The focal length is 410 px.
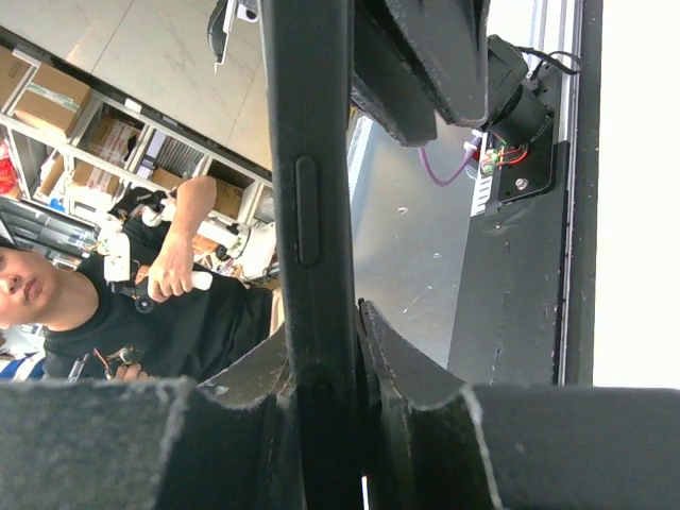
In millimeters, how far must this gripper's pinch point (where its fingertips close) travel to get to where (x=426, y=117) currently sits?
75

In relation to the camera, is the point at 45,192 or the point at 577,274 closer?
the point at 577,274

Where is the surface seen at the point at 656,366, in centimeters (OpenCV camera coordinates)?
(24.1, 8.3, 31.3)

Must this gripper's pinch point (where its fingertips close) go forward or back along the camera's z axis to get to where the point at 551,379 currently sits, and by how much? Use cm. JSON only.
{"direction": "forward", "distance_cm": 22.8}

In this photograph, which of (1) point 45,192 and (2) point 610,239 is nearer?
(2) point 610,239

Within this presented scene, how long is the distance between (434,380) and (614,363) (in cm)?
34.2

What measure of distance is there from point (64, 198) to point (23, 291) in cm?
194.9

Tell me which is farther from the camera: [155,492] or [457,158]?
[457,158]

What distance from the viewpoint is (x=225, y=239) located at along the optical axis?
1041mm

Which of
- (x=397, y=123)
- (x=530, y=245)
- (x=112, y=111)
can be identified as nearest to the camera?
(x=397, y=123)

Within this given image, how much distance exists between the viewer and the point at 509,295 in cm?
44.9

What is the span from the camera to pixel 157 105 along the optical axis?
2.26 meters

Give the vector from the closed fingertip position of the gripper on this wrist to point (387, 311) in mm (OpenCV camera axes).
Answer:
(69, 62, 465)

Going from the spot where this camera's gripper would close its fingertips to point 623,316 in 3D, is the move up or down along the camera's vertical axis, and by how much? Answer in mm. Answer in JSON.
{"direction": "down", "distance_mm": 32}

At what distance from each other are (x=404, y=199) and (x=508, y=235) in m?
0.24

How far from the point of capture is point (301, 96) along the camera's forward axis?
63 mm

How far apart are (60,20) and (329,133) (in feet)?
8.68

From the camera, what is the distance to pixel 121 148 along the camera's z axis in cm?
229.3

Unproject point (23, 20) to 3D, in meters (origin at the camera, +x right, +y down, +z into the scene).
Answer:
(-1.504, -1.124, 1.945)

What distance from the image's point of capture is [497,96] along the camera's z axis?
433mm

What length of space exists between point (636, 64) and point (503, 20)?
0.30m

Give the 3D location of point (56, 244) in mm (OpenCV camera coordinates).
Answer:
(-1986, -92, 2854)

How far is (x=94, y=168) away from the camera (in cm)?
225.0

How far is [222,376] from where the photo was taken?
0.08 metres

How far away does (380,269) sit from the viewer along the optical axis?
0.67m

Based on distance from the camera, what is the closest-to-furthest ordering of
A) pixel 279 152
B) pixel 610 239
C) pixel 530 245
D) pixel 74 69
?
pixel 279 152 < pixel 610 239 < pixel 530 245 < pixel 74 69
